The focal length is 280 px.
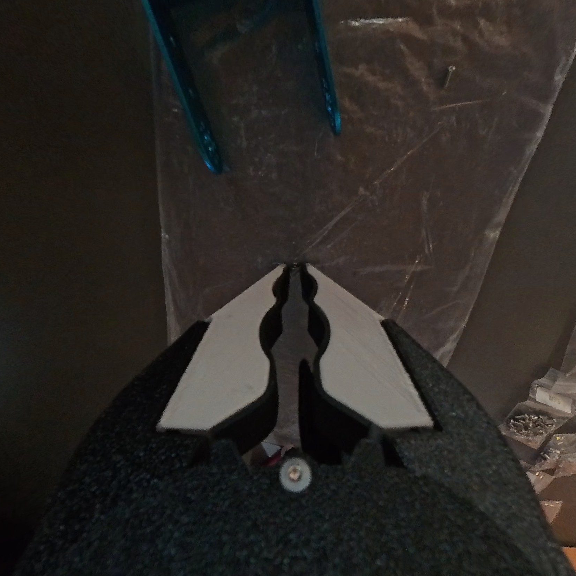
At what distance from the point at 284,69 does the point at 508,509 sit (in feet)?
0.522

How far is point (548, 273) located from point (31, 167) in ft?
0.897

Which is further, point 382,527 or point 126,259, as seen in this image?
point 126,259

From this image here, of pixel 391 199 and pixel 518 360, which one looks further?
pixel 518 360

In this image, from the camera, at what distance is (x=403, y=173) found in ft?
0.448

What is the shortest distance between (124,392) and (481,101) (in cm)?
17.7

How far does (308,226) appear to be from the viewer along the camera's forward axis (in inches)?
5.81

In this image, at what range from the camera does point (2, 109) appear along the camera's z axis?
0.133 meters

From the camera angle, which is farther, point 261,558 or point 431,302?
point 431,302

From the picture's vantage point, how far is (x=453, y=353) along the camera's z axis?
6.75 inches

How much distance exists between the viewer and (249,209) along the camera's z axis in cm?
14.6

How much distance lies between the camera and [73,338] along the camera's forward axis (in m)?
0.176

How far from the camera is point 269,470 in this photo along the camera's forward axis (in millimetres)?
51

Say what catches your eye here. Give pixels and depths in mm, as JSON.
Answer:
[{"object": "bag", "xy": [398, 177], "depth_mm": 137}]

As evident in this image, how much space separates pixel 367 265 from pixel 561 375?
0.150 m

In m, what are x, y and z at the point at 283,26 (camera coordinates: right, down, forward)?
(-0.001, -0.107, 0.118)

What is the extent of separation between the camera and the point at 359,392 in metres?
0.070

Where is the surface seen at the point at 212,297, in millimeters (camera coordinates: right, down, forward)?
(-43, 6, 163)
